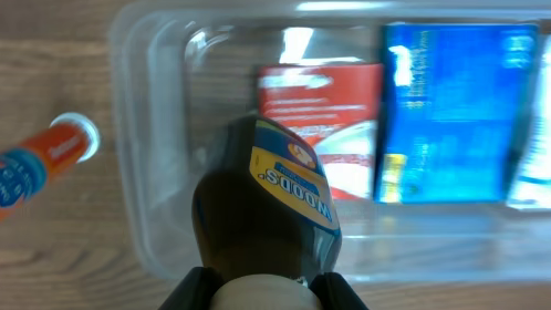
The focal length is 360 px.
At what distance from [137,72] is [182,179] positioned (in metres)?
0.082

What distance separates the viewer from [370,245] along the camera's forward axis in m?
0.291

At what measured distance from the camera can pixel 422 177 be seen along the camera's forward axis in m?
0.232

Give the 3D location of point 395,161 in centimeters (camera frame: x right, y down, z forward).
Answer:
(7.5, 0.4, 22.8)

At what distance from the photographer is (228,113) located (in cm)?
25.0

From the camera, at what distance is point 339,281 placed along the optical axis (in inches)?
3.34

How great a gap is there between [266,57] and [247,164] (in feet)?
0.449

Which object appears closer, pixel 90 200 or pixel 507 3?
pixel 507 3

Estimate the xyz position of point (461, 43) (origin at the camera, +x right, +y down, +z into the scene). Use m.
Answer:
(0.105, -0.063, 0.206)

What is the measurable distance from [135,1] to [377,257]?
260mm

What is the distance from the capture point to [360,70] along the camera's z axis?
0.211 metres

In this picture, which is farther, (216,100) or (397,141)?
(216,100)

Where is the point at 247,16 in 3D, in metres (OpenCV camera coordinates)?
(-0.018, -0.088, 0.230)

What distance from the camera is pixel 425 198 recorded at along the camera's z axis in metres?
0.238

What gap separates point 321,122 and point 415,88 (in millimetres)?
58

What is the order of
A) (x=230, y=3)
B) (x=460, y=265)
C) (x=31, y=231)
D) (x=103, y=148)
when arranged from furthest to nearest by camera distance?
(x=460, y=265)
(x=31, y=231)
(x=103, y=148)
(x=230, y=3)

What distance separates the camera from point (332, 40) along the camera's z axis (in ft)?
0.773

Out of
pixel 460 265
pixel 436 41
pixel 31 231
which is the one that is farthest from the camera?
pixel 460 265

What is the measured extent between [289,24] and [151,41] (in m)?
0.090

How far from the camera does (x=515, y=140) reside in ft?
0.731

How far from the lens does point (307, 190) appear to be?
0.126 m

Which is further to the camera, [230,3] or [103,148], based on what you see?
[103,148]

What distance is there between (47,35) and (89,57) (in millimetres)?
29
